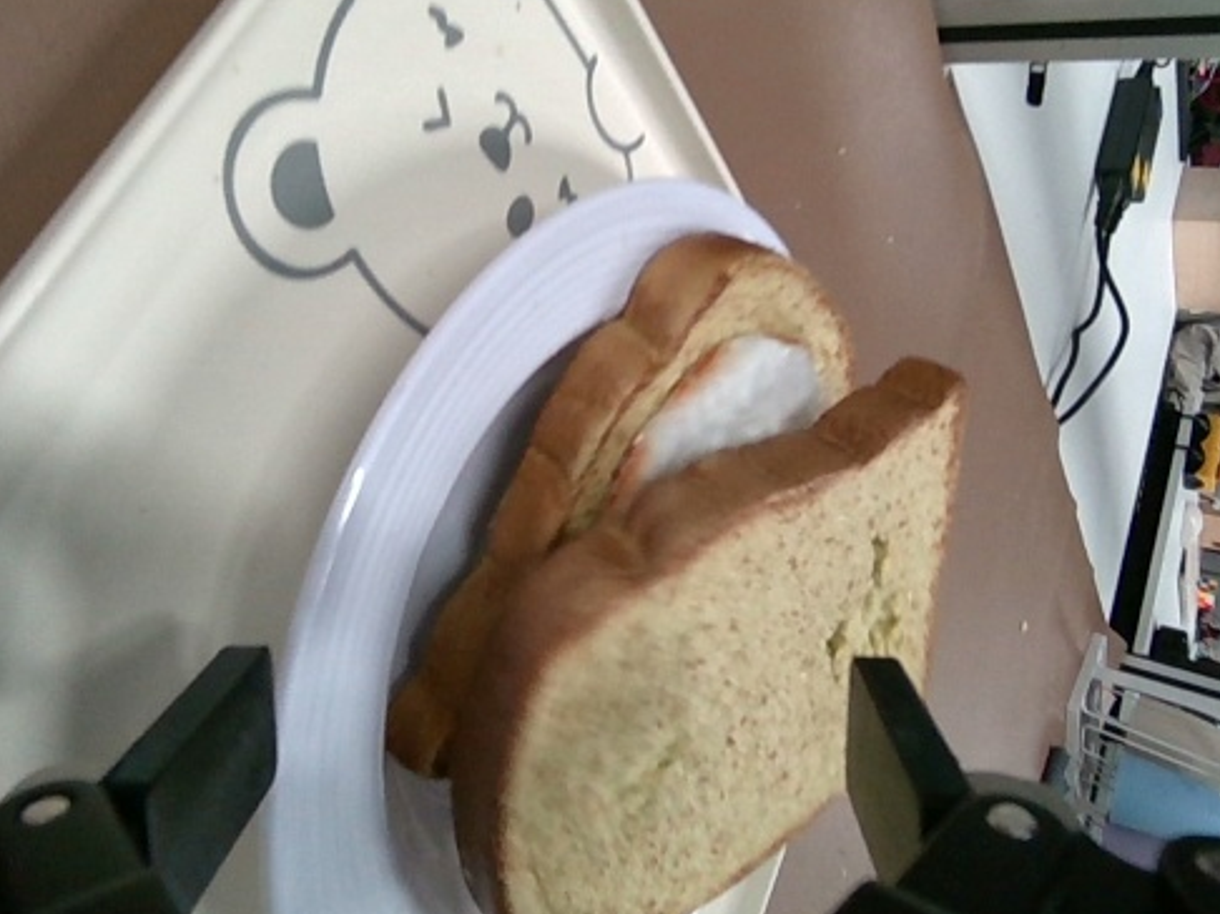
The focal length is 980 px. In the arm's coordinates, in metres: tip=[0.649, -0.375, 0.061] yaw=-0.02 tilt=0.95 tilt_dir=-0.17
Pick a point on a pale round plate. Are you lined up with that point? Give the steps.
Pale round plate: pixel (355, 656)
Where the gripper would land if lowered vertically: (495, 679)
Gap right in the image ≈ -0.015 m
Gap up in the image ≈ 0.006 m
Image right, in the arm's axes = (cos(yaw), sin(yaw)) = (cos(-0.02), sin(-0.02)) = (1.000, -0.020)
Image up, in the arm's axes = (-sin(yaw), cos(yaw)) = (0.020, 1.000)
Move = gap right * image right + gap up * image up = -0.015 * (1.000, -0.020) + 0.006 * (0.020, 1.000) = (-0.015, 0.006) m
Target = tip + move = (0.649, -0.375) + (-0.015, 0.006) = (0.634, -0.369) m
Length of the move = sqrt((-0.015)^2 + 0.006^2) = 0.016 m
Lined up (within 0.02 m)? 0.016 < 0.02, so yes
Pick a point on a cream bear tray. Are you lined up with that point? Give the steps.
Cream bear tray: pixel (119, 430)
Where the gripper would land if lowered vertically: (495, 679)
Gap right in the image ≈ -0.036 m
Gap up in the image ≈ 0.047 m
Image right, in the arm's axes = (cos(yaw), sin(yaw)) = (cos(-0.02), sin(-0.02)) = (1.000, -0.020)
Image up, in the arm's axes = (-sin(yaw), cos(yaw)) = (0.020, 1.000)
Move = gap right * image right + gap up * image up = -0.036 * (1.000, -0.020) + 0.047 * (0.020, 1.000) = (-0.035, 0.048) m
Target = tip + move = (0.649, -0.375) + (-0.035, 0.048) = (0.614, -0.327) m
Length of the move = sqrt((-0.035)^2 + 0.048^2) = 0.059 m
Lined up (within 0.02 m)? 0.059 >= 0.02, so no
